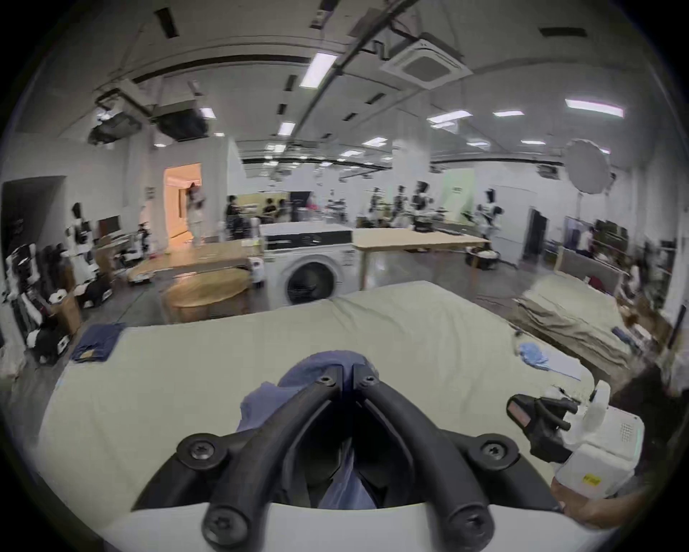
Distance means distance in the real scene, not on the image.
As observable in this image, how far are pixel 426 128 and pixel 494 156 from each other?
11.285 ft

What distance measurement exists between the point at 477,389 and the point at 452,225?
4.429 m

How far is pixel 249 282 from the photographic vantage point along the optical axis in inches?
57.44

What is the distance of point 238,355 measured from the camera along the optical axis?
57.5cm

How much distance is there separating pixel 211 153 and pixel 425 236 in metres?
5.856

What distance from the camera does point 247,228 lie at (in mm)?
2283

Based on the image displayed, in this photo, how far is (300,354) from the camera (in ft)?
1.989

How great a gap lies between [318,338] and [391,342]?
254 millimetres

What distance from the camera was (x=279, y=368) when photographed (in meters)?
0.541

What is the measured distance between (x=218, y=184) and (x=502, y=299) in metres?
6.746

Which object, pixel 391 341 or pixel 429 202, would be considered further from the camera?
pixel 429 202

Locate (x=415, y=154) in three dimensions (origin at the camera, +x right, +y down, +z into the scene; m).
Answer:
(2.348, -4.048, 5.743)

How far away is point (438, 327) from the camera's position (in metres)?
0.739

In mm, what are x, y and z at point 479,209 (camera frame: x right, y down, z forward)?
(2654, -1318, 3330)

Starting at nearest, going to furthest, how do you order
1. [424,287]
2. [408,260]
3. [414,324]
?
1. [414,324]
2. [424,287]
3. [408,260]

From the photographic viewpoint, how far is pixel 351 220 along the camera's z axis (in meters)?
7.607

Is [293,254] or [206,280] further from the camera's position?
[206,280]

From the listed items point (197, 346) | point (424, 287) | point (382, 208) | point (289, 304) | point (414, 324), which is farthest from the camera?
point (382, 208)

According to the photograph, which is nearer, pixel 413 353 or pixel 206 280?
pixel 413 353

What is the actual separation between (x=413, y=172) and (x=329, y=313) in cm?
662.4

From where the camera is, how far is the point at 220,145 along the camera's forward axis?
4.236 m

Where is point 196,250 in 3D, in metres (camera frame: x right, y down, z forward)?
(-1.122, -0.199, 1.275)

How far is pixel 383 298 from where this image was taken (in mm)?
978
